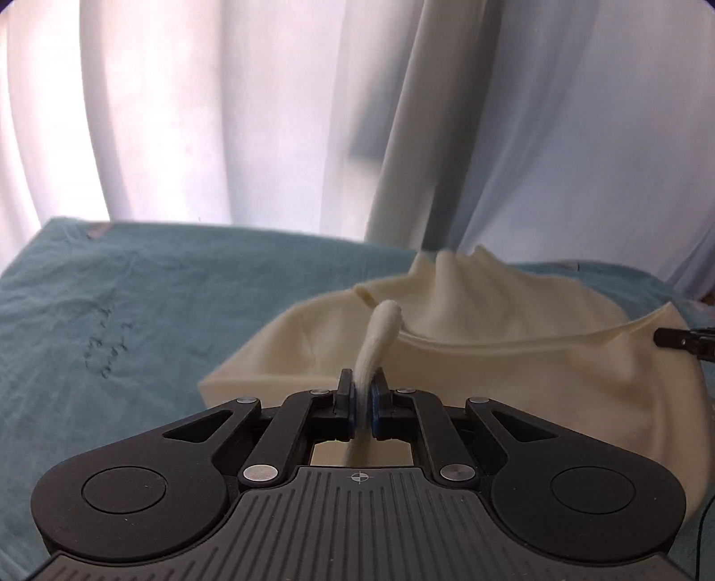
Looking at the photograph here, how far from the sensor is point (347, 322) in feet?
0.888

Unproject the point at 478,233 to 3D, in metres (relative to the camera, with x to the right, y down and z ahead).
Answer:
(0.171, -0.086, 0.445)

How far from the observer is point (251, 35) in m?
0.252

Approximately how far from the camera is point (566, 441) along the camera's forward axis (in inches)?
2.48

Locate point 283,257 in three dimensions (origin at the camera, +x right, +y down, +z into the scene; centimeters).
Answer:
(-7.4, -3.7, 32.3)

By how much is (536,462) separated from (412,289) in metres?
0.250

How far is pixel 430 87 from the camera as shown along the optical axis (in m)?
0.284

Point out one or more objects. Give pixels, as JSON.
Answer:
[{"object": "cream-yellow soft knit garment", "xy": [514, 371]}]

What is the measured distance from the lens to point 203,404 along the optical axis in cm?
20.4

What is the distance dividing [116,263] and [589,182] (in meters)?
0.621

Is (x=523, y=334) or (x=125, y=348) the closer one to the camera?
(x=125, y=348)

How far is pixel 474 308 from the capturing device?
0.291 m

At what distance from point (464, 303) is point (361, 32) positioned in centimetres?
29.1

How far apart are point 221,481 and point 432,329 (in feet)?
0.775

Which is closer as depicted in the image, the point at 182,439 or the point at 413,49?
the point at 182,439

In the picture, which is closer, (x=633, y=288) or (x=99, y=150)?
(x=99, y=150)

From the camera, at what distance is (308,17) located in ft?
0.807

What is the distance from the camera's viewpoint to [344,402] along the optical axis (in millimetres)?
102
